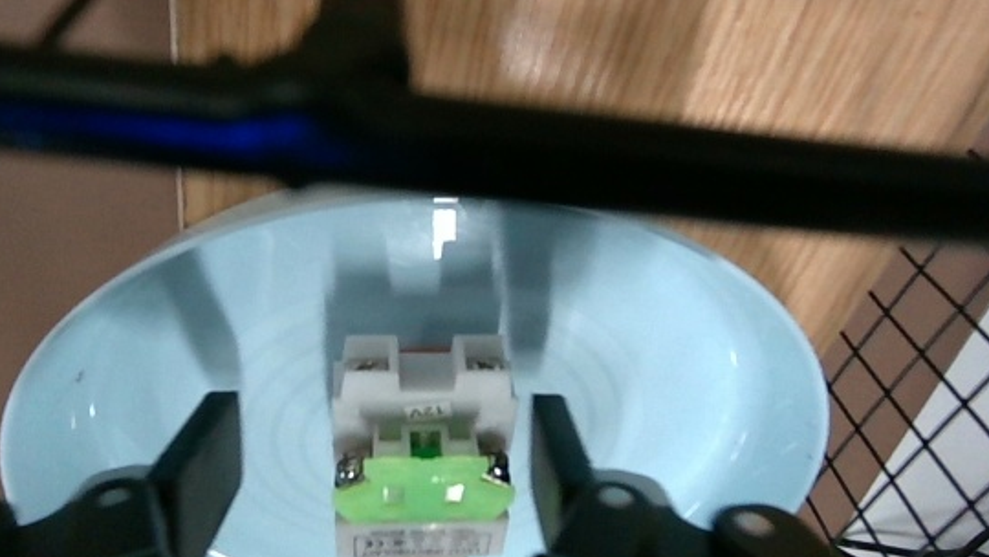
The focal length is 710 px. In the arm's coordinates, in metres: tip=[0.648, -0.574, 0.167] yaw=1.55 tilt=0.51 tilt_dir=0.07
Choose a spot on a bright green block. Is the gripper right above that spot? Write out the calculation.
Bright green block: pixel (405, 490)
Going straight down, the gripper lands at: (384, 450)
Error right in the picture: about 0.005 m
Error up in the picture: about 0.013 m (measured parallel to the ground, though from here the point appears below the landing spot)
Picture right, in the arm's axes = (cos(yaw), sin(yaw)) = (cos(1.55), sin(1.55)) = (0.021, 1.000)
Picture up, in the arm's axes = (-sin(yaw), cos(yaw)) = (-1.000, 0.021)
Move = error right * picture right + error up * picture up = 0.005 * (0.021, 1.000) + 0.013 * (-1.000, 0.021) = (-0.013, 0.005) m
Target = tip + move = (0.648, -0.574) + (-0.013, 0.005) = (0.635, -0.569) m
Distance to move = sqrt((-0.013)^2 + 0.005^2) = 0.014 m
Lined up (within 0.02 m)? 0.014 < 0.02, so yes
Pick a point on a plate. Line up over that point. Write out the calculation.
Plate: pixel (689, 380)
Going straight down, the gripper lands at: (384, 450)
Error right in the picture: about 0.071 m
Error up in the picture: about 0.011 m
Picture right, in the arm's axes = (cos(yaw), sin(yaw)) = (cos(1.55), sin(1.55)) = (0.021, 1.000)
Picture up, in the arm's axes = (-sin(yaw), cos(yaw)) = (-1.000, 0.021)
Move = error right * picture right + error up * picture up = 0.071 * (0.021, 1.000) + 0.011 * (-1.000, 0.021) = (-0.010, 0.071) m
Target = tip + move = (0.648, -0.574) + (-0.010, 0.071) = (0.638, -0.503) m
Distance to move = sqrt((-0.010)^2 + 0.071^2) = 0.072 m
Already lined up (within 0.02 m)? 0.072 >= 0.02, so no
